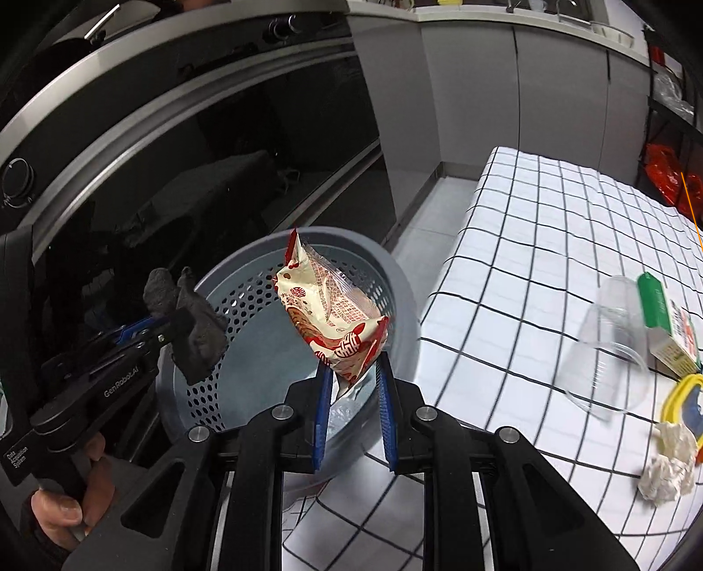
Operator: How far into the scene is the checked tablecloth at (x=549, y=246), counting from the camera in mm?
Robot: I'd say 223 mm.
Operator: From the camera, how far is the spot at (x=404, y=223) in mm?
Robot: The camera is 910 mm from the spot at (x=404, y=223).
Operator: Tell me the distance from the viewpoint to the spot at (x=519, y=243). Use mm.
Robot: Roughly 236 mm.
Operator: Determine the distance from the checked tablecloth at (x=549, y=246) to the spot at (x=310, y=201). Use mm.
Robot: roughly 418 mm
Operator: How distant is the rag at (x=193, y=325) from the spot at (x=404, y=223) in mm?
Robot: Close to 841 mm.
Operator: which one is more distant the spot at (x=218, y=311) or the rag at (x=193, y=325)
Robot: the spot at (x=218, y=311)
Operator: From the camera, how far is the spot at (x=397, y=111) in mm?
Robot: About 648 mm from the camera.
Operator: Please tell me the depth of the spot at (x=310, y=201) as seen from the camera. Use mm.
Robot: Approximately 495 mm.
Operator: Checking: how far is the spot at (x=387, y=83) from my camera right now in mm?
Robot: The depth is 563 mm.
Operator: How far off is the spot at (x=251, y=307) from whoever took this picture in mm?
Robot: 349 mm.
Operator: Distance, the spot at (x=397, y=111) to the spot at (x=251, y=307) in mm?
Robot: Around 691 mm, point to point.
